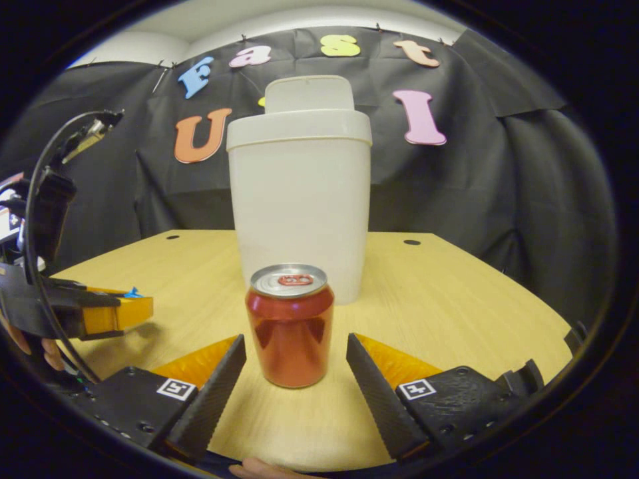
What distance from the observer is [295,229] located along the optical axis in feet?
0.909

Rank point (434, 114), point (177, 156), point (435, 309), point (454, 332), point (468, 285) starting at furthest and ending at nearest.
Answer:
point (177, 156) → point (434, 114) → point (468, 285) → point (435, 309) → point (454, 332)

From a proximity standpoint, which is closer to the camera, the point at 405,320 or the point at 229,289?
the point at 405,320

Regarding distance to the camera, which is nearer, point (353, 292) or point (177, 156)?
point (353, 292)

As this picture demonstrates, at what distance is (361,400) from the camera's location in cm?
13.0

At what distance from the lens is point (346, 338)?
0.224 meters

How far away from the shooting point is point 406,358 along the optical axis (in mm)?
100

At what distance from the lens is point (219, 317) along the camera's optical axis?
25.3cm

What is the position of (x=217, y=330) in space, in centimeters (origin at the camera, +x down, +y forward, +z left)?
(13.1, 22.4, 12.8)

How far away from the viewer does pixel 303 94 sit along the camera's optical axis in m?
0.365

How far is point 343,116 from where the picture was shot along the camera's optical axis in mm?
221

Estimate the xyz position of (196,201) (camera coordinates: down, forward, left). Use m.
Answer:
(-0.194, 0.804, 0.536)

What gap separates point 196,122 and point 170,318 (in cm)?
99.6

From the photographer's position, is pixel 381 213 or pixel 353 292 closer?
pixel 353 292

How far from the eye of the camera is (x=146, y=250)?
54.7 centimetres

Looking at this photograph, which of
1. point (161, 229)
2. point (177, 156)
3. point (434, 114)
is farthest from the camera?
point (161, 229)

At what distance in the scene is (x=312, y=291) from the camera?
136mm

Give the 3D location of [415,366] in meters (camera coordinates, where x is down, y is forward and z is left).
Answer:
(0.079, 0.089, -0.057)

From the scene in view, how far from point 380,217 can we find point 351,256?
0.518 meters

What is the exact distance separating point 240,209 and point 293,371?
0.771 ft

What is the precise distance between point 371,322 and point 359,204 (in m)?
0.175

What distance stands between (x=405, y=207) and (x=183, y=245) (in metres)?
0.796

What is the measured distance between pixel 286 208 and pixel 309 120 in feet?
0.439
